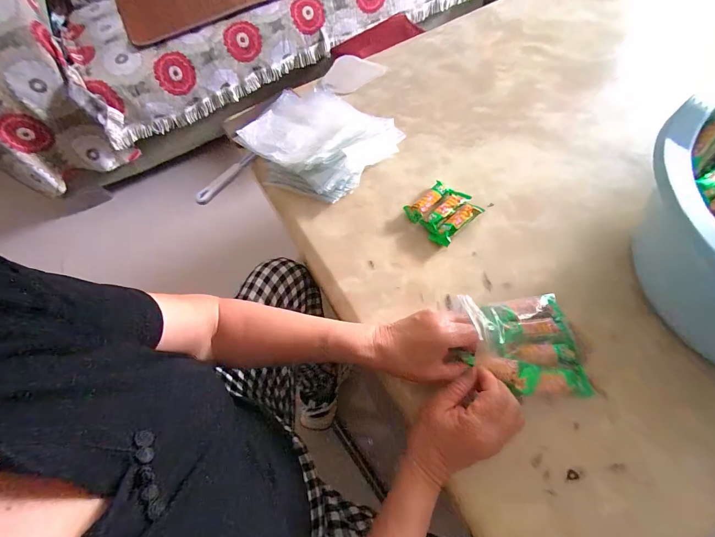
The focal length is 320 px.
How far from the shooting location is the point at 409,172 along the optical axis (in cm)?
55.0

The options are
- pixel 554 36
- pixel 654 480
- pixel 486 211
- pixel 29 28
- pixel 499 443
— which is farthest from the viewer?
pixel 29 28

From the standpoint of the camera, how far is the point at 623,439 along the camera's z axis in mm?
364

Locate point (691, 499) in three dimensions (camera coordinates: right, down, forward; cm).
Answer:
(34.4, 23.8, 33.0)

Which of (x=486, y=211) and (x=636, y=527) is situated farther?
(x=486, y=211)

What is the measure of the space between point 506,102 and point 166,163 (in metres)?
1.09

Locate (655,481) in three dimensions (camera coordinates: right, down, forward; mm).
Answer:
(320, 229, 344)

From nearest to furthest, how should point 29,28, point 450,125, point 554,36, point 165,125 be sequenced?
point 450,125 → point 554,36 → point 29,28 → point 165,125

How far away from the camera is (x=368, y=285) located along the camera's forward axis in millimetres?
453

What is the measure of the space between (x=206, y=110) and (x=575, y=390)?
1213 millimetres

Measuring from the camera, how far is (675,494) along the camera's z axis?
0.34 meters

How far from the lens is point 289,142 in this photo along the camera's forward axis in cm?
53.6

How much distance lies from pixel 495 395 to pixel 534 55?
727 mm

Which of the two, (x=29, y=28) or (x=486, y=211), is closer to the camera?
(x=486, y=211)

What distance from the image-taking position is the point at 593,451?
0.34 m

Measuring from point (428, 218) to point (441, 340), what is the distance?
206 millimetres

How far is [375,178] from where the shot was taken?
53.8 centimetres

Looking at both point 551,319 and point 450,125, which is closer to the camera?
point 551,319

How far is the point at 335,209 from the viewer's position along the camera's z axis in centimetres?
51.2

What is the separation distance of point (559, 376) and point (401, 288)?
0.21m

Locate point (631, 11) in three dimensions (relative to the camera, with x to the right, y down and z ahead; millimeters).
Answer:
(626, -587, 732)

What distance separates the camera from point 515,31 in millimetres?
726

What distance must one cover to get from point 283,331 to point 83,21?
131.5 cm
